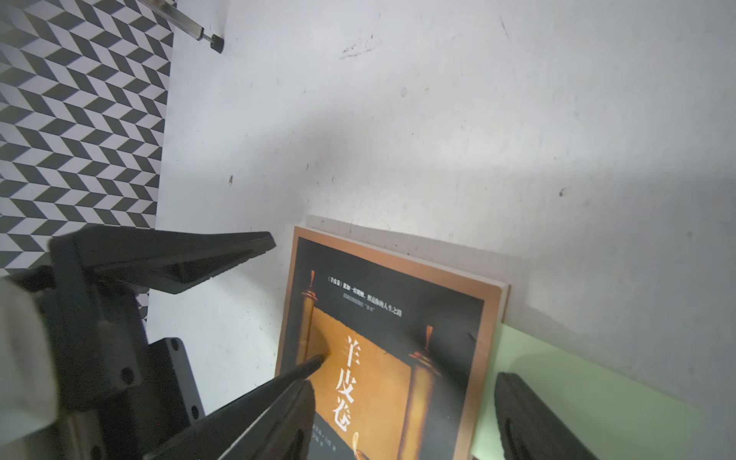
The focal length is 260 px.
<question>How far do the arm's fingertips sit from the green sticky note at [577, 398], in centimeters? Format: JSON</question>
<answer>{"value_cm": 7.3}</answer>
